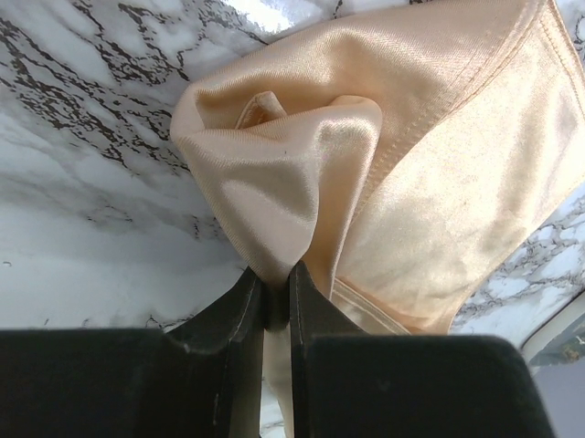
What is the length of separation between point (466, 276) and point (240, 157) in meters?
0.206

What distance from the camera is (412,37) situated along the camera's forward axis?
122 millimetres

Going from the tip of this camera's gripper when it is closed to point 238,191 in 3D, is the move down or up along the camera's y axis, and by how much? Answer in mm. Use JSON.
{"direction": "up", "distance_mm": 29}

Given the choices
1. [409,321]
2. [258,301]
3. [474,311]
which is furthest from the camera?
[474,311]

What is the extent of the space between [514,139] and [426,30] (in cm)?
9.4

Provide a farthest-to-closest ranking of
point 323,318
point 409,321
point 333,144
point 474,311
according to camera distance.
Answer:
point 474,311
point 409,321
point 333,144
point 323,318

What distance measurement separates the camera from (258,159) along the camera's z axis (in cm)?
11.9

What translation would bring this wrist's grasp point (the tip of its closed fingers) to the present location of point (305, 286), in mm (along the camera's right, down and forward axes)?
(10, 1, -38)

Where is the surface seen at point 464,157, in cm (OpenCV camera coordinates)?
(8.4, -3.3, 17.6)

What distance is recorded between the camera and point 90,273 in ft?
0.424

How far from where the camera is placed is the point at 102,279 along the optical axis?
0.437 feet

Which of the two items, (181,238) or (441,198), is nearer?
(181,238)

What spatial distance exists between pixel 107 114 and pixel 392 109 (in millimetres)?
100

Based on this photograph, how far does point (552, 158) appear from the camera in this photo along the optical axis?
0.681 feet

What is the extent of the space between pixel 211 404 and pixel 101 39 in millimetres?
89

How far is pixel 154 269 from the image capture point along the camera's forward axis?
0.460 feet

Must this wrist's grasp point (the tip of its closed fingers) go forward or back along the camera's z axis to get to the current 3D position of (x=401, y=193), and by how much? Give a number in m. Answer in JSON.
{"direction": "forward", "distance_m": 0.023}

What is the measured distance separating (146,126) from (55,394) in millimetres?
91

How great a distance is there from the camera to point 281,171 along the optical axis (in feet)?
0.404

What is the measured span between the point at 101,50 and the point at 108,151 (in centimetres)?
2.8

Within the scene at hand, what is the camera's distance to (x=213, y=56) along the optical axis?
10.2 cm

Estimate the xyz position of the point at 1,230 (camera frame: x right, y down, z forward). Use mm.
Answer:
(-89, 2, 107)

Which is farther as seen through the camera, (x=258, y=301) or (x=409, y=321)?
(x=409, y=321)

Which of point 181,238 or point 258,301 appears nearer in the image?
point 258,301

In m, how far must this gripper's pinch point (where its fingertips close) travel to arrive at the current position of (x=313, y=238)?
0.022

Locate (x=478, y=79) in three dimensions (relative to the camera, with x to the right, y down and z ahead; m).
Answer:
(0.076, -0.059, 0.146)

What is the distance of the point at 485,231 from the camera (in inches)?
8.93
